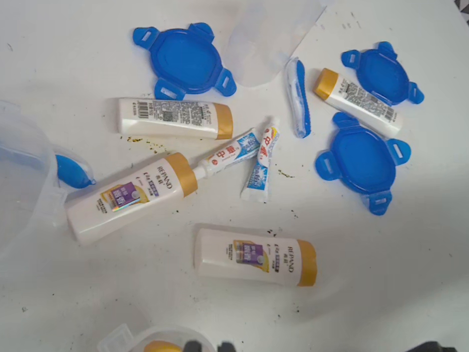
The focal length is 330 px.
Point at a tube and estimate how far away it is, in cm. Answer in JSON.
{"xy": [338, 90], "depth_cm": 42.8}
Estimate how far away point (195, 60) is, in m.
0.402
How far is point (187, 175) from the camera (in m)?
0.328
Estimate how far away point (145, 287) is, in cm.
30.0
